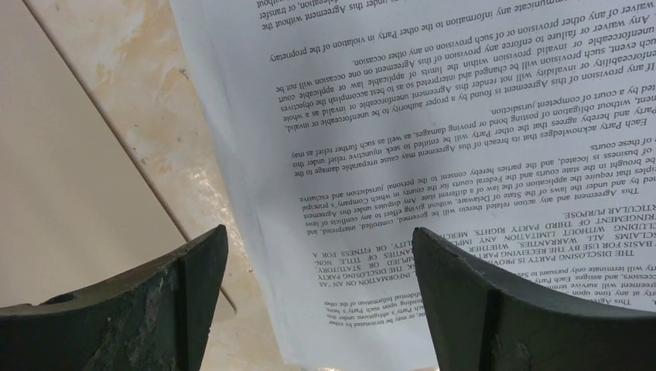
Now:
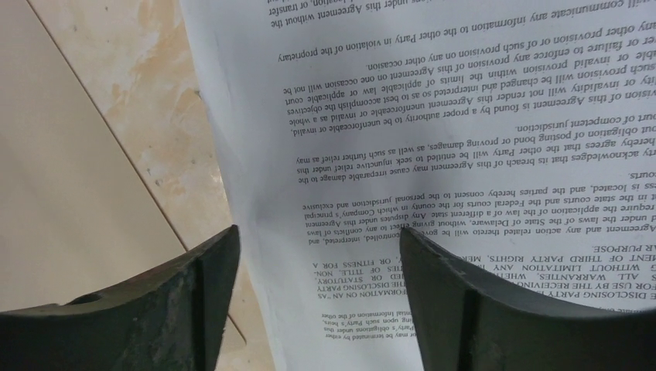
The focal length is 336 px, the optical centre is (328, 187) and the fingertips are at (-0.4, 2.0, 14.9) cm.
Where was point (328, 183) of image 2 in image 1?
[322, 175]
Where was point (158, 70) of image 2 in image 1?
[143, 50]
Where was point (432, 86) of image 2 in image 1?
[414, 77]
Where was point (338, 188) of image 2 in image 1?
[332, 179]
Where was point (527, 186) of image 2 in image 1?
[503, 163]
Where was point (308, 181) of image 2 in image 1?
[304, 174]
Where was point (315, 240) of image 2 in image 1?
[313, 231]
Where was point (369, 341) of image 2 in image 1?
[370, 327]
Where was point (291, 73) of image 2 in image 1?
[282, 71]
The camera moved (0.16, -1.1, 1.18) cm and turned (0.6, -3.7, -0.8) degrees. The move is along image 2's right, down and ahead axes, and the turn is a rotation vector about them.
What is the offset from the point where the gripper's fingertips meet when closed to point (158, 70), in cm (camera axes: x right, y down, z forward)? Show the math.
Same point in image 1: (143, 50)
Lens distortion: small, but the point shifts too little to triangulate reliably
Estimated depth ~ 15.1 cm
Right of the camera = (x - centre x) * depth / focal length = (158 - 328) * 15.1 / 336 = -7.6 cm
Down from the camera = (y - centre y) * depth / focal length = (70 - 187) * 15.1 / 336 = -5.3 cm
Offset = (right, down, depth) - fingertips = (-7.6, -5.3, 15.1) - (-0.4, 2.0, 14.9) = (-7.2, -7.3, 0.2) cm
Between the fingers? no
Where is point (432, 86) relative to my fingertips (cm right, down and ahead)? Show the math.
Same point in image 1: (414, 77)
Lens distortion: small
Without the rotation = (414, 77) rotated by (-0.6, 3.7, 0.8) degrees = (439, 80)
Disparity in x = 439 - 432 = 7 px, too small to triangulate
Estimated depth ~ 13.1 cm
Right of the camera = (x - centre x) * depth / focal length = (432 - 328) * 13.1 / 336 = 4.1 cm
Down from the camera = (y - centre y) * depth / focal length = (86 - 187) * 13.1 / 336 = -3.9 cm
Offset = (right, down, depth) - fingertips = (4.1, -3.9, 13.1) - (-0.4, 2.0, 14.9) = (4.5, -5.9, -1.8) cm
Between the fingers? no
